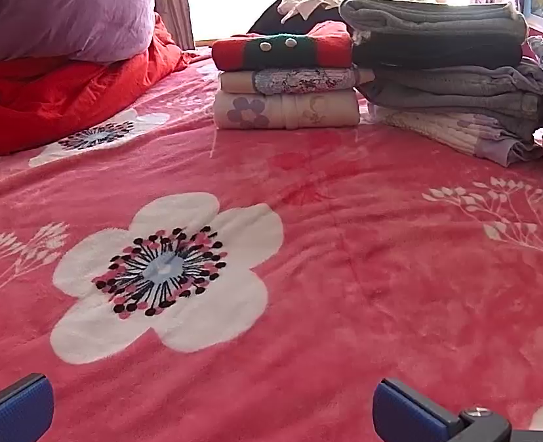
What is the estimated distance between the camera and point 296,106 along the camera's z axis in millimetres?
657

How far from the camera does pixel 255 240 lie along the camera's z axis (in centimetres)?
45.6

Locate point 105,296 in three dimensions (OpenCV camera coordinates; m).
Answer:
(-0.141, 0.064, 0.398)

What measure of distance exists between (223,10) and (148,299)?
3274 millimetres

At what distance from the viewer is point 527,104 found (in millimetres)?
532

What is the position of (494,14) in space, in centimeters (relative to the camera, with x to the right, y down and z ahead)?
(29.1, -26.7, 54.1)

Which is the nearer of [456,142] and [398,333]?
[398,333]

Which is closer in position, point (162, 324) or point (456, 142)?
point (162, 324)

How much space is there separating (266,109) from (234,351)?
40.3 centimetres

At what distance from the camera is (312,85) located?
643 millimetres

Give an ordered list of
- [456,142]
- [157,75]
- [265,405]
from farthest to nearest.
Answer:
[157,75], [456,142], [265,405]

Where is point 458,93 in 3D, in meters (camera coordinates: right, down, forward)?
(0.239, -0.163, 0.576)

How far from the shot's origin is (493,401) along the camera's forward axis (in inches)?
11.35

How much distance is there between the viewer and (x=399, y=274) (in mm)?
405

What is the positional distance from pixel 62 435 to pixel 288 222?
0.939ft

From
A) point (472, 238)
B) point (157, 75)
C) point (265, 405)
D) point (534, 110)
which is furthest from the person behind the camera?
point (157, 75)

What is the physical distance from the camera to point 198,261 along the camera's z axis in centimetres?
43.6

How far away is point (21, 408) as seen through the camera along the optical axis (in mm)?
101

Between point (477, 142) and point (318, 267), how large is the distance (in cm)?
30.9

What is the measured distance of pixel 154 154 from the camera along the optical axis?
63.3 cm

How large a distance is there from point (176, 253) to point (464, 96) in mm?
404

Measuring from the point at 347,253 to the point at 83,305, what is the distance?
234 mm

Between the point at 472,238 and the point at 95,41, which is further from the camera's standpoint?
the point at 95,41
